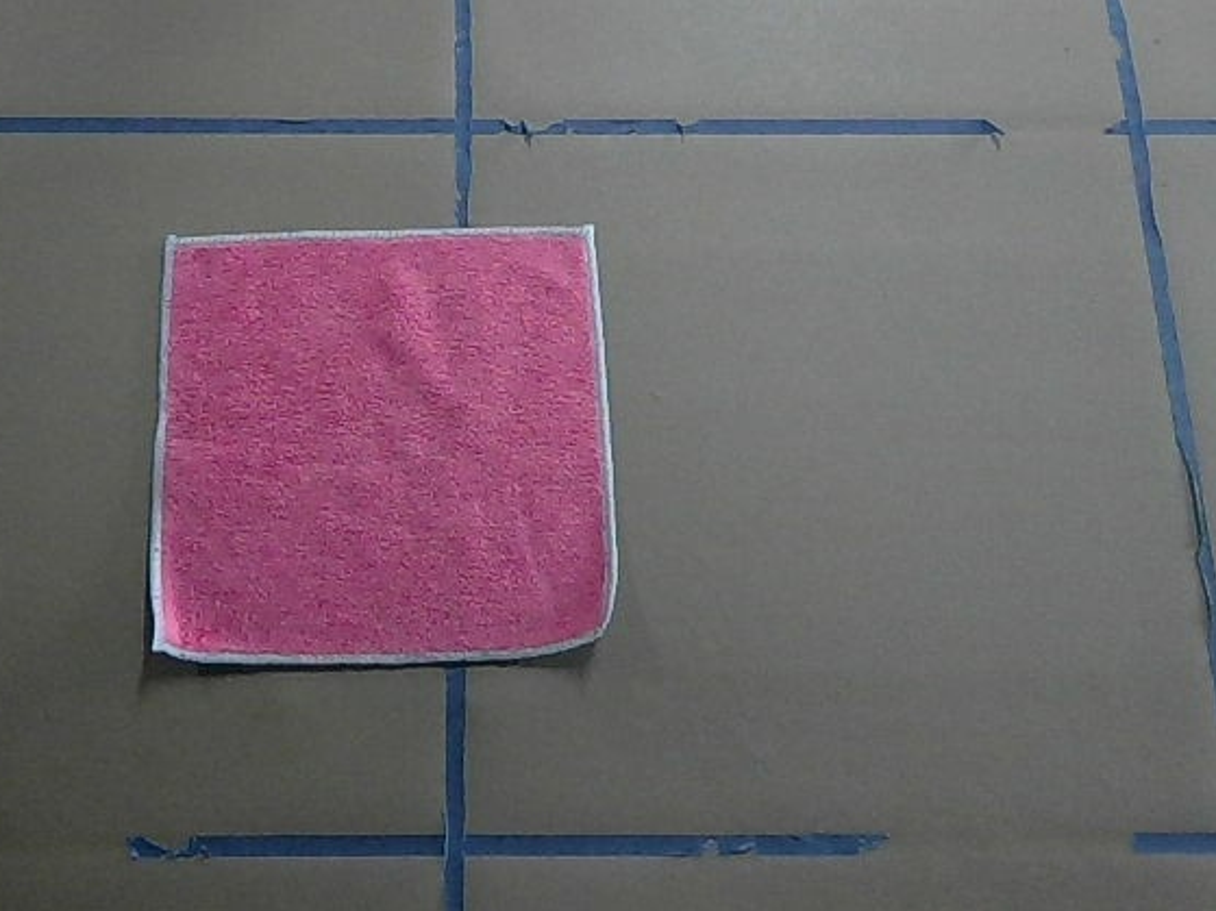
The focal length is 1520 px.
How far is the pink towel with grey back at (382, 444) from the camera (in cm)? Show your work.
Edges: (154, 449), (609, 438)
Real size ~ 24.7 cm
Size in pixels = sqrt((609 - 154)**2 + (449 - 438)**2) = 455 px
Distance = focal length * real size / size in pixels = 1520 * 24.7 / 455 = 82.5 cm
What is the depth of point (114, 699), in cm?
78.3
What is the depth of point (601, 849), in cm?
75.7
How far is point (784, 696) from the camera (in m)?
0.785
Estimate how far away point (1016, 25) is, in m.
0.931
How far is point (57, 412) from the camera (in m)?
0.830
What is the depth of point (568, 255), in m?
0.868
